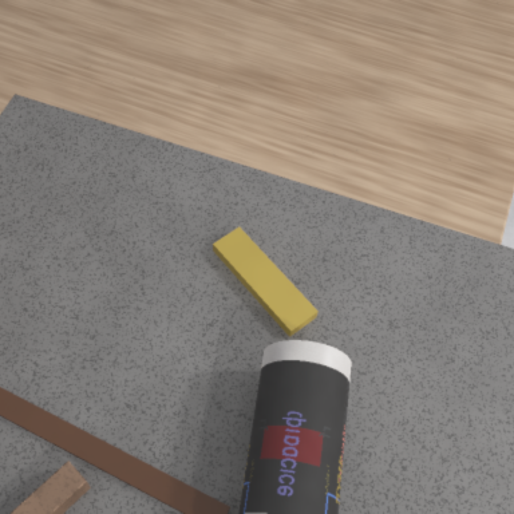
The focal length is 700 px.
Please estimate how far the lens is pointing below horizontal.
59°

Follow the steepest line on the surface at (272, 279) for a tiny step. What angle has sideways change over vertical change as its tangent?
90°

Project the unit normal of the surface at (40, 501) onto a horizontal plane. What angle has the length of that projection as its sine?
0°

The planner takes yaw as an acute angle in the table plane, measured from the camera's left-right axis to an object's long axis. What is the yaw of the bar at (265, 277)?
51°

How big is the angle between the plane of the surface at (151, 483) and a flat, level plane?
0°

